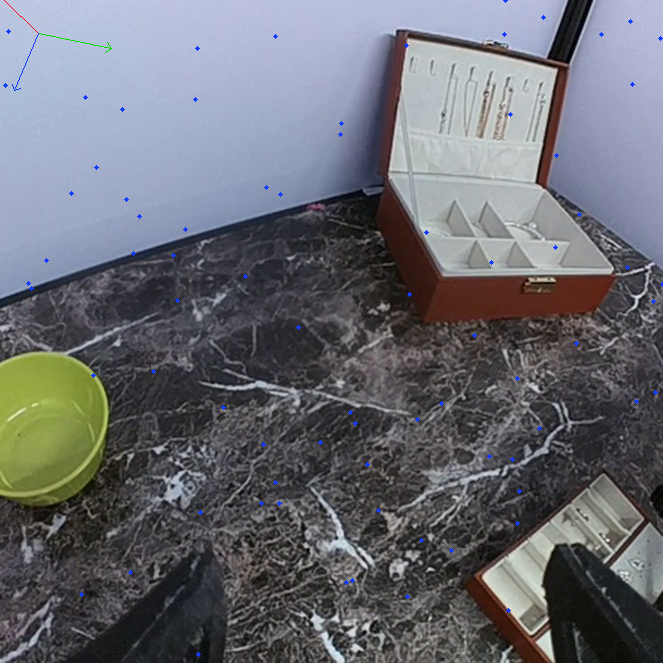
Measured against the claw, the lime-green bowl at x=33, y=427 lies left.
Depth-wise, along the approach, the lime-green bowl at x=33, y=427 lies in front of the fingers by 181 millimeters.
